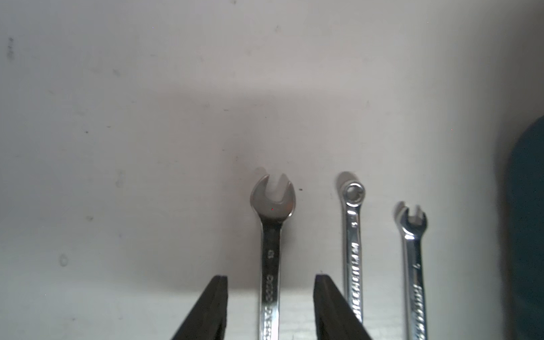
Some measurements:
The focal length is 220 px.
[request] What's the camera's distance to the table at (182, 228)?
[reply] 4.7 inches or so.
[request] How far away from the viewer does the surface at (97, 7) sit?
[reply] Around 4.8 inches.
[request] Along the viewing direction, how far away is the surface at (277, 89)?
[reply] 4.8 inches from the camera.
